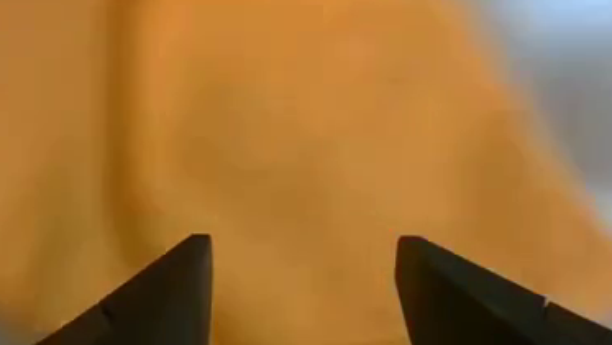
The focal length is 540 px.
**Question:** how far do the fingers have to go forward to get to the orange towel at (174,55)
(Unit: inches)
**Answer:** 2.8 in.

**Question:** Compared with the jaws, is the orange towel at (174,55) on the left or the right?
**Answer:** Left.

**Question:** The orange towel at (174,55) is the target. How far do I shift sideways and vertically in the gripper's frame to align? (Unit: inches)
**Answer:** Left: 1.6 in; up: 1.2 in.

